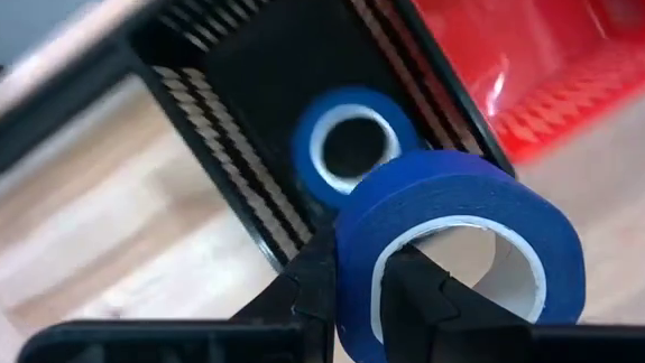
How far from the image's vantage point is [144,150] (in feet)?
0.716

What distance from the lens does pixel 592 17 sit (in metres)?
0.196

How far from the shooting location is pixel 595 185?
21.3 cm

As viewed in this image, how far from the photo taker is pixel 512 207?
0.264ft

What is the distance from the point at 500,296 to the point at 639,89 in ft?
0.395

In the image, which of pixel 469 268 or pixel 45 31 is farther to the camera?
pixel 45 31

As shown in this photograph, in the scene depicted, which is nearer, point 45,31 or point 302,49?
point 302,49

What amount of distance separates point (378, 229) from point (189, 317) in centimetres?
19.5

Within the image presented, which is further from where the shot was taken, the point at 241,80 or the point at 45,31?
the point at 45,31

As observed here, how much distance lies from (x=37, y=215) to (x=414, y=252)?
24.5 centimetres

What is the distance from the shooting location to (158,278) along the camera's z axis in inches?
9.00

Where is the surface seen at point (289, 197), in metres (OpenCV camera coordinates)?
(-0.019, 0.009, 0.207)

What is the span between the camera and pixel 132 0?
0.662ft

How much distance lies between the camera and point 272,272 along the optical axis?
0.226m

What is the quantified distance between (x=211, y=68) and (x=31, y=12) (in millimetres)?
1216

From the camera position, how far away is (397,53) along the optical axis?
0.185 m

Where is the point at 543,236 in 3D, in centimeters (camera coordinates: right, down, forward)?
(5.0, 1.3, 8.1)
